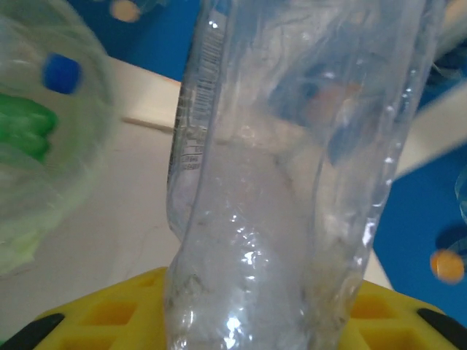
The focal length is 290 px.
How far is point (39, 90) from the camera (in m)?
0.239
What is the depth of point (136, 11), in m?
0.439
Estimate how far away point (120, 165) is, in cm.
54.5
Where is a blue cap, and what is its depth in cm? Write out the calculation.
Location: (62, 71)
Endpoints: (54, 90), (68, 57)
Size in pixels = sqrt((68 - 54)^2 + (90 - 57)^2) = 36 px
Real size ≈ 3.1 cm
Depth = focal length * real size / size in pixels = 290 * 3.1 / 36 = 25.0 cm
